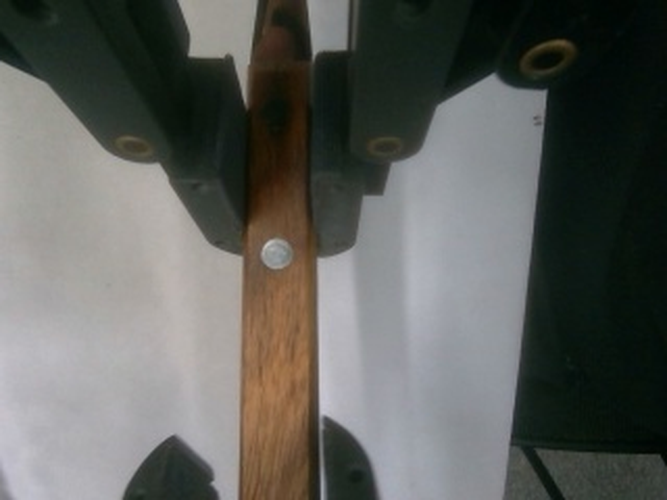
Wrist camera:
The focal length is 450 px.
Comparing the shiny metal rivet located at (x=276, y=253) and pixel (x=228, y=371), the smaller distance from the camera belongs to the shiny metal rivet located at (x=276, y=253).
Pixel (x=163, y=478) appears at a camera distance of 82 millimetres.
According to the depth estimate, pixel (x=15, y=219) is 153 millimetres from the camera.
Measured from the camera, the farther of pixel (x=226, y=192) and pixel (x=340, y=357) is pixel (x=340, y=357).
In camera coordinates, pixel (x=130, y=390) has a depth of 172 millimetres.
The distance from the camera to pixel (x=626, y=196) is 152 millimetres.
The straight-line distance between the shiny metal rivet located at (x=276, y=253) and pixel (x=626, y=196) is 130 millimetres.
